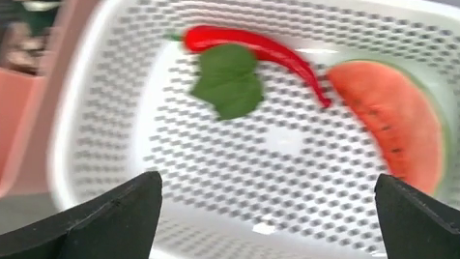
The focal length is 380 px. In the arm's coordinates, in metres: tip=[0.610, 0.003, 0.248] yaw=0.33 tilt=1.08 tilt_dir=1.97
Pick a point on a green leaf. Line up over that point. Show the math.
Green leaf: pixel (225, 80)
Spot straight below the gripper: (297, 202)
Gap right in the image ≈ -0.068 m
Gap up in the image ≈ 0.115 m
Image right, in the arm's axes = (cos(yaw), sin(yaw)) = (cos(0.33), sin(0.33)) = (0.946, 0.324)
Image up, in the arm's axes = (-sin(yaw), cos(yaw)) = (-0.324, 0.946)
Move = gap right × image right + gap up × image up = -0.068 × (0.946, 0.324) + 0.115 × (-0.324, 0.946) = (-0.102, 0.087) m
New position = tip + move = (0.610, 0.003) + (-0.102, 0.087) = (0.508, 0.090) m
Length of the move = √((-0.102)² + 0.087²) = 0.134 m
Lined up before moving (within 0.02 m)? 0.134 ≥ 0.02, so no
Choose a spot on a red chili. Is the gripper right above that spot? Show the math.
Red chili: pixel (270, 48)
Spot straight below the gripper: (297, 202)
Gap right in the image ≈ -0.024 m
Gap up in the image ≈ 0.145 m
Image right, in the arm's axes = (cos(yaw), sin(yaw)) = (cos(0.33), sin(0.33)) = (0.946, 0.324)
Image up, in the arm's axes = (-sin(yaw), cos(yaw)) = (-0.324, 0.946)
Move = gap right × image right + gap up × image up = -0.024 × (0.946, 0.324) + 0.145 × (-0.324, 0.946) = (-0.070, 0.129) m
New position = tip + move = (0.610, 0.003) + (-0.070, 0.129) = (0.540, 0.132) m
Length of the move = √((-0.070)² + 0.129²) = 0.147 m
Lined up (within 0.02 m)? 0.147 ≥ 0.02, so no
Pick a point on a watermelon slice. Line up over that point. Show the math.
Watermelon slice: pixel (392, 124)
Spot straight below the gripper: (297, 202)
Gap right in the image ≈ 0.086 m
Gap up in the image ≈ 0.068 m
Image right, in the arm's axes = (cos(yaw), sin(yaw)) = (cos(0.33), sin(0.33)) = (0.946, 0.324)
Image up, in the arm's axes = (-sin(yaw), cos(yaw)) = (-0.324, 0.946)
Move = gap right × image right + gap up × image up = 0.086 × (0.946, 0.324) + 0.068 × (-0.324, 0.946) = (0.059, 0.092) m
New position = tip + move = (0.610, 0.003) + (0.059, 0.092) = (0.669, 0.095) m
Length of the move = √(0.059² + 0.092²) = 0.109 m
Lined up before moving (within 0.02 m)? 0.109 ≥ 0.02, so no
